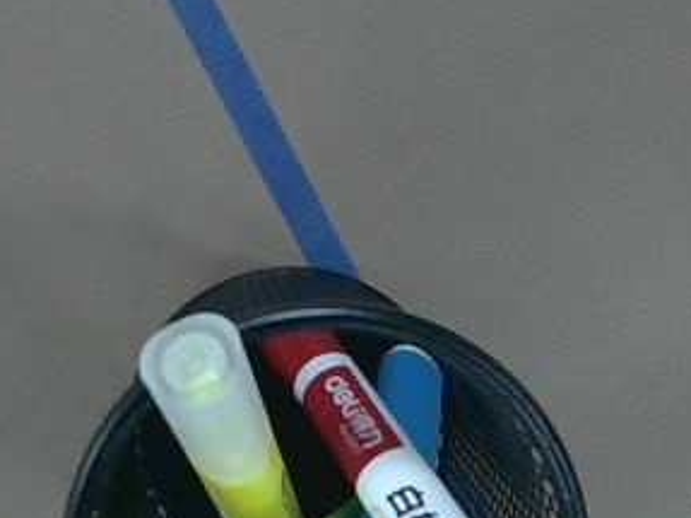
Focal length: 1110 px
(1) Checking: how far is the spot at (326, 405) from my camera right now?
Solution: 22.9 centimeters
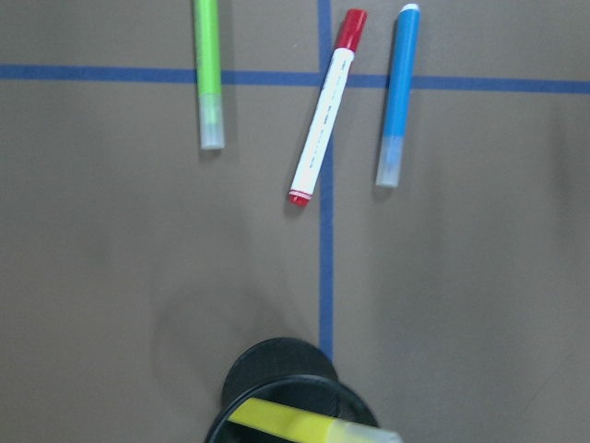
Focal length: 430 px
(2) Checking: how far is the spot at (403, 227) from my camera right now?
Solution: 30.6 centimeters
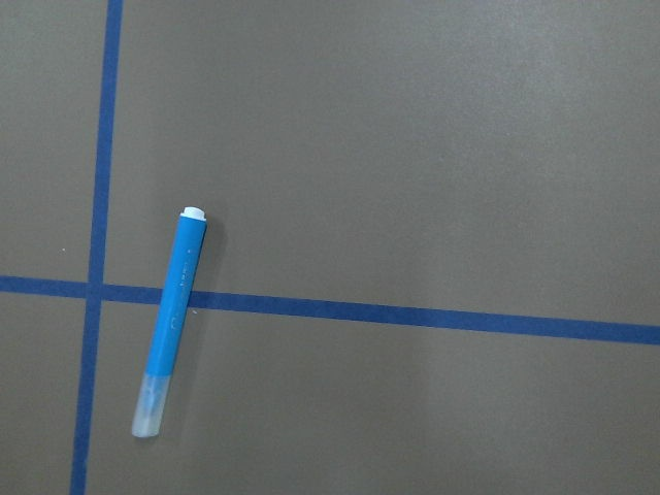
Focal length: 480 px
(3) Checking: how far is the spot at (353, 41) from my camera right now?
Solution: 27.7 centimeters
